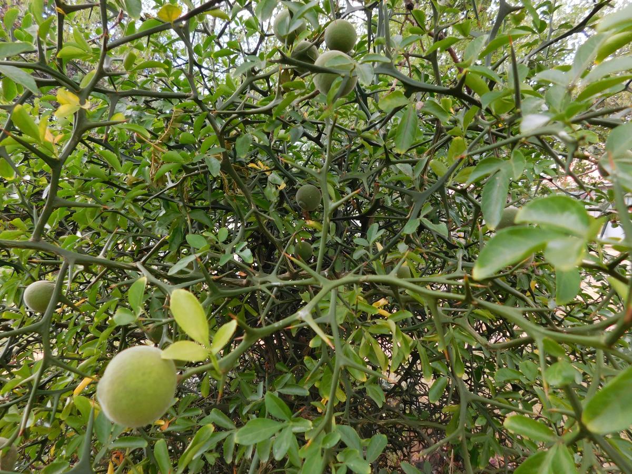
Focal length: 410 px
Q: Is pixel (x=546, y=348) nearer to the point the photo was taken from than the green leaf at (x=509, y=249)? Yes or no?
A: no
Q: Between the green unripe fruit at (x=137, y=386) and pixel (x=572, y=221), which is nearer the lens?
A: pixel (x=572, y=221)
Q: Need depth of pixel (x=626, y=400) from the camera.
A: 14.8cm
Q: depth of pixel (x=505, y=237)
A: 16.0cm
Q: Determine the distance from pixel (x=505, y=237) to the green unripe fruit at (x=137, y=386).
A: 19.1cm
